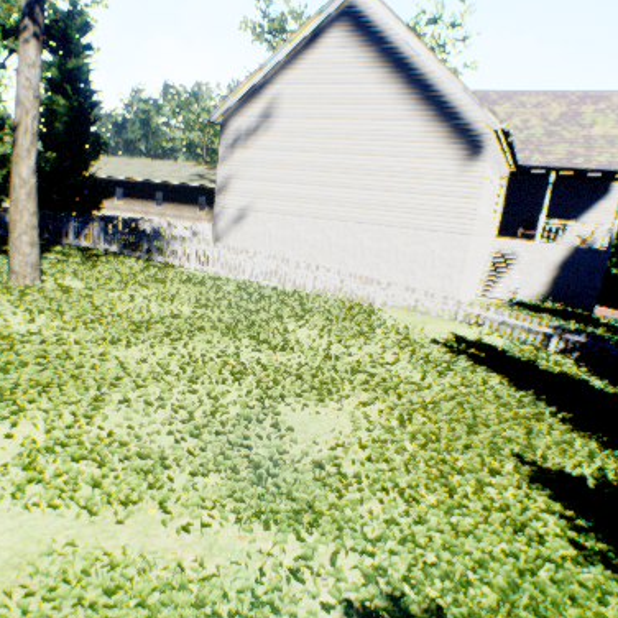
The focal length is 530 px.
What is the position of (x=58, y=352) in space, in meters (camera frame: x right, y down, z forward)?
(-4.21, 0.73, 8.38)

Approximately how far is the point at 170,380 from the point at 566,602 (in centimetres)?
565

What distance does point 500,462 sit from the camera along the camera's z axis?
25.1 feet

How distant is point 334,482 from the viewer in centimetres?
608

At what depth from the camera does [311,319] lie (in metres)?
13.8

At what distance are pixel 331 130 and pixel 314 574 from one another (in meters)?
17.9

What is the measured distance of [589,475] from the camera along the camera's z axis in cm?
824

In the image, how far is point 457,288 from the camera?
18982 millimetres

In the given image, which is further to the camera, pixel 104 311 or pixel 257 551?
pixel 104 311

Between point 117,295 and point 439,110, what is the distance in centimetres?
1220

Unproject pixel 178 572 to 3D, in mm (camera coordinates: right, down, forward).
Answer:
(-1081, 2185, 4087)

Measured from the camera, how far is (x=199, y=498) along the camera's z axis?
16.4ft

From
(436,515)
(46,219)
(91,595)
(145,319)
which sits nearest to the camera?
(91,595)

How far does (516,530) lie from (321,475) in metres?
2.27

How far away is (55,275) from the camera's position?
15.7 meters

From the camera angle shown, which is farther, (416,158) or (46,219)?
(46,219)

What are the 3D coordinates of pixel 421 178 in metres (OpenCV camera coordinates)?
(3.76, -4.40, 19.07)

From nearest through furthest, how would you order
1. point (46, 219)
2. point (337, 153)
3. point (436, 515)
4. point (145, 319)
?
1. point (436, 515)
2. point (145, 319)
3. point (337, 153)
4. point (46, 219)

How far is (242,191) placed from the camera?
2168cm

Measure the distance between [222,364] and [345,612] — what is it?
5563 mm

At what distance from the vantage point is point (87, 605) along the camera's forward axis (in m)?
3.52

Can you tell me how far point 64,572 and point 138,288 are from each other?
12318mm
